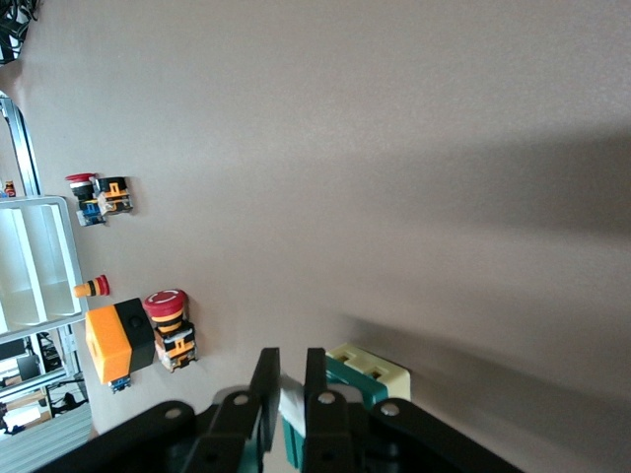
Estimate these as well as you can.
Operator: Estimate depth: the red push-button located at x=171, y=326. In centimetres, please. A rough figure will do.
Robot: 37 centimetres
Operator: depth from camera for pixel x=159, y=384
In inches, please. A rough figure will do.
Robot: 21 inches
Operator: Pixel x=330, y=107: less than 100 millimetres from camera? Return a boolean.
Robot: false
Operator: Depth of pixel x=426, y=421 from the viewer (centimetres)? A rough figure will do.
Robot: 10 centimetres
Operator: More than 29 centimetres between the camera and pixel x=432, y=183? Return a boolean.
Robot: false
